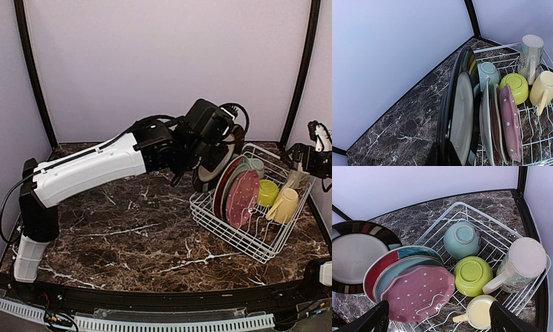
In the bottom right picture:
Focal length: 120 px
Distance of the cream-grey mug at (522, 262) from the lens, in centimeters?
approx. 15.9 cm
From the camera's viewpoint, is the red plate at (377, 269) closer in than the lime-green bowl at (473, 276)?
yep
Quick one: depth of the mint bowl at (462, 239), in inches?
approx. 12.0 in
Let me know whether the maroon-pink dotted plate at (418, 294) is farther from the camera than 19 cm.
yep
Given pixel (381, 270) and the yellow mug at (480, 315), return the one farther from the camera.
pixel (381, 270)
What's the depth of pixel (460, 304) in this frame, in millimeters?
approx. 316 mm
